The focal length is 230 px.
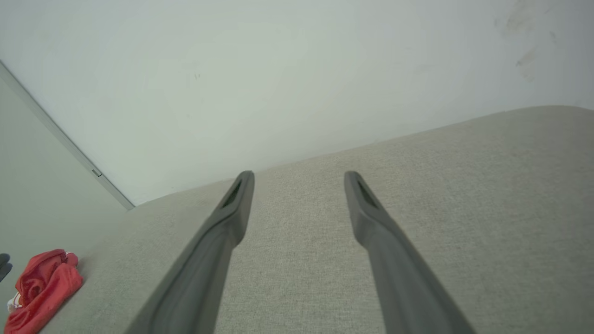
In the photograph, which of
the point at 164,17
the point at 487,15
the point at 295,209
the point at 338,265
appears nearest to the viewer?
the point at 338,265

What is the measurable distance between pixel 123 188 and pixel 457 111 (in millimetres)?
1216

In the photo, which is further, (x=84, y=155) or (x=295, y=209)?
(x=84, y=155)

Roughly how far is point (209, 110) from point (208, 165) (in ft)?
0.67

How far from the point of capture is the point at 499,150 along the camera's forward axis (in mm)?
301

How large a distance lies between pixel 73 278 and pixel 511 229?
0.68 meters

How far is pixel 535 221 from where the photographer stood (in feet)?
0.67

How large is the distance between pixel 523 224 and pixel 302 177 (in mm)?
304

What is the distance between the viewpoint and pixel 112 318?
0.31 m

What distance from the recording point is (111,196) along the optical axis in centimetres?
93.2

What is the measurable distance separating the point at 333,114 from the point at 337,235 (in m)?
0.41

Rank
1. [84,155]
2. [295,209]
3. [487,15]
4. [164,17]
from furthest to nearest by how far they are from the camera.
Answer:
[84,155], [164,17], [487,15], [295,209]

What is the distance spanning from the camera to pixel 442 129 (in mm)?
413

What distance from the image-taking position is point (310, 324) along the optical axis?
20.8 cm

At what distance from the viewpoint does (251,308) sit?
9.48 inches

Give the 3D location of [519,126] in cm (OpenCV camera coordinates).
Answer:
(34.4, -5.9, 33.2)

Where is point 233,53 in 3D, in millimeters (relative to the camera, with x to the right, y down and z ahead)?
(-159, -283, 573)

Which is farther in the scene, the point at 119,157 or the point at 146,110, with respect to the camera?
the point at 119,157

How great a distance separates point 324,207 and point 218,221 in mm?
262

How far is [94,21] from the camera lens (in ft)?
1.94

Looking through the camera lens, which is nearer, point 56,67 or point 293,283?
point 293,283

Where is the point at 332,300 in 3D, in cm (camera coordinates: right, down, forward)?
(3.6, 13.2, 21.6)

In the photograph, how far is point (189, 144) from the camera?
2.458 feet
